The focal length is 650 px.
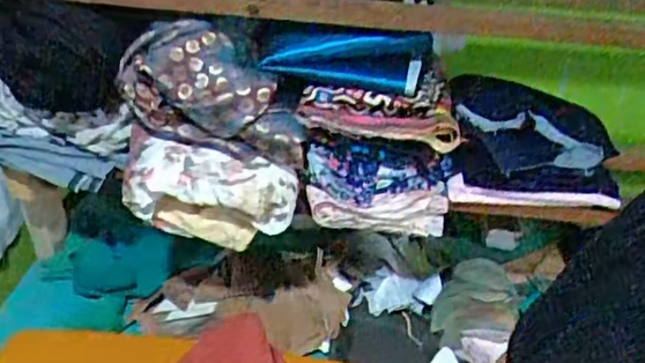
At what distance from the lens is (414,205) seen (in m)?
0.81

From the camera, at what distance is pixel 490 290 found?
1.00 meters

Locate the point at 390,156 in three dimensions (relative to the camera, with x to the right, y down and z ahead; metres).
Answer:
(0.084, -0.031, 0.804)

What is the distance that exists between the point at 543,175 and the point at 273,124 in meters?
0.34

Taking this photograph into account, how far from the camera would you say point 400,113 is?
2.566 feet

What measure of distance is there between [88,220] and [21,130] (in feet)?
0.89

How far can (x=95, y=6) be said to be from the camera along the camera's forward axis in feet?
2.47

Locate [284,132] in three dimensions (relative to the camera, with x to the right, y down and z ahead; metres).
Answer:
(-0.045, -0.058, 0.767)

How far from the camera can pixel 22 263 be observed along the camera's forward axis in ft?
3.63

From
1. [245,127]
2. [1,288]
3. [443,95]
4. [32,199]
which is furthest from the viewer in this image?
[1,288]

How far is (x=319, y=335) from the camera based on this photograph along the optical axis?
95.5 centimetres

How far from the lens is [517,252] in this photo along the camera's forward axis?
116.7 cm

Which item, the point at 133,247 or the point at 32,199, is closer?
the point at 32,199

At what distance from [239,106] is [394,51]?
0.637ft

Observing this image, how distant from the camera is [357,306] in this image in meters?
1.00

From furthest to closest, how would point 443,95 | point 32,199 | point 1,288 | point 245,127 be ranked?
point 1,288, point 32,199, point 443,95, point 245,127

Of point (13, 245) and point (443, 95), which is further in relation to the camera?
point (13, 245)

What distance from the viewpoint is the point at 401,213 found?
2.650 feet

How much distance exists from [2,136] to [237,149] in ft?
1.11

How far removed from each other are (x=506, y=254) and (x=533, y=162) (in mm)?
395

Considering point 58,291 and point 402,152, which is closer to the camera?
point 402,152

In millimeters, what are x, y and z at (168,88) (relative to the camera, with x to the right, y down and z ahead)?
(-176, -106, 737)

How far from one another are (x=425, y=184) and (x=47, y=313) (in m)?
0.63
